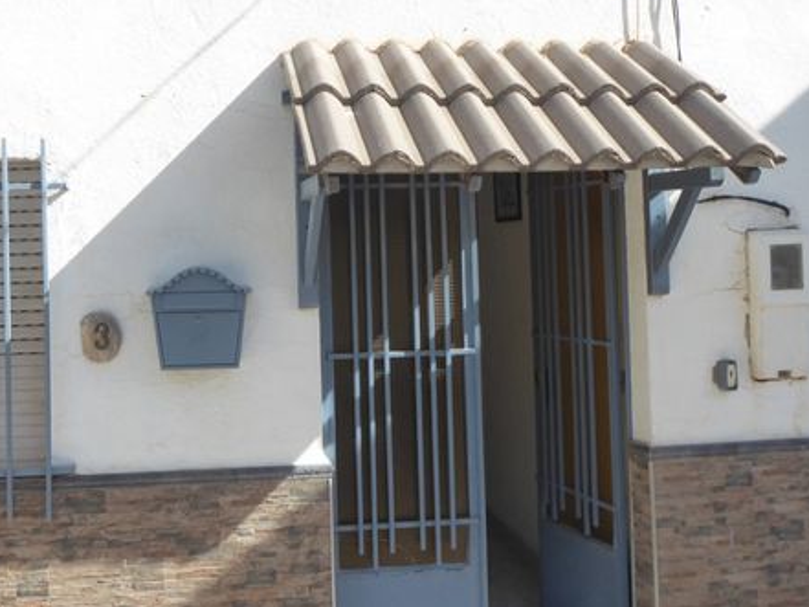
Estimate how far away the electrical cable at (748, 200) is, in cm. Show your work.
Endpoints: (702, 197), (791, 212)
Real size ≈ 33.9 cm
Size in the image = √((791 - 702)² + (212 - 197)²) = 90 px
Focal length ≈ 930 px
Distance from the camera = focal length · real size / size in the image = 930 · 33.9 / 90 = 350.3 cm
